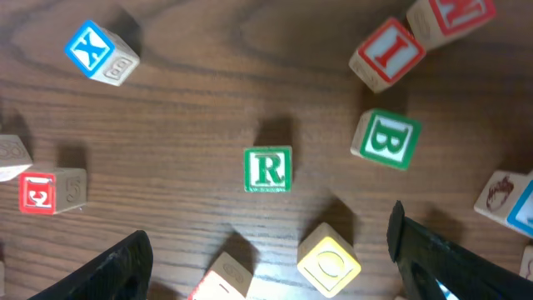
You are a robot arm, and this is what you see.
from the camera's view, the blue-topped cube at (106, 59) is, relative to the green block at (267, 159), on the left.
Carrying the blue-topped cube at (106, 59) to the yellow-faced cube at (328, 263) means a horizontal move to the right in the frame.
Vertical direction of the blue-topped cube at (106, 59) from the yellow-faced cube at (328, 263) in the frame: up
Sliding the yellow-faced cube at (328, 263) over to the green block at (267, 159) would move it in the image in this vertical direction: up.
